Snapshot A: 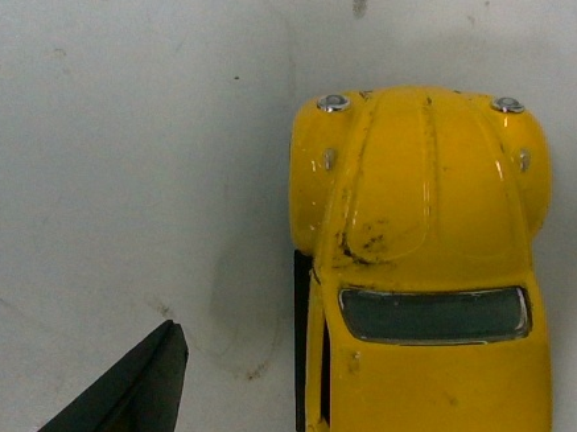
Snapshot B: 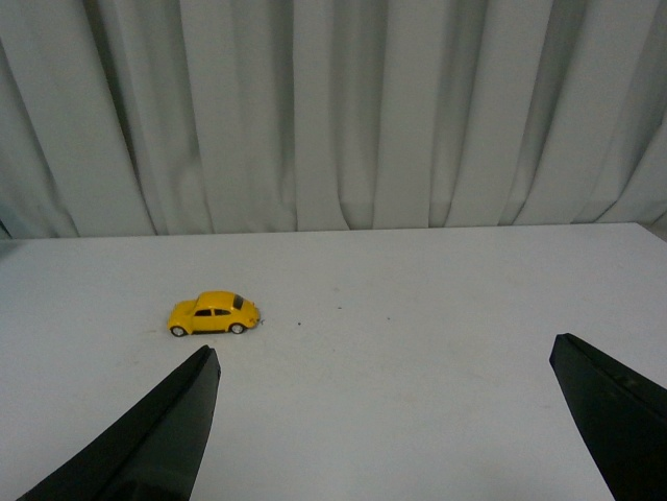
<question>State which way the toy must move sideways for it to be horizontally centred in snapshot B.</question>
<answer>right</answer>
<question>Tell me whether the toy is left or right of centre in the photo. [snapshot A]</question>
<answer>right</answer>
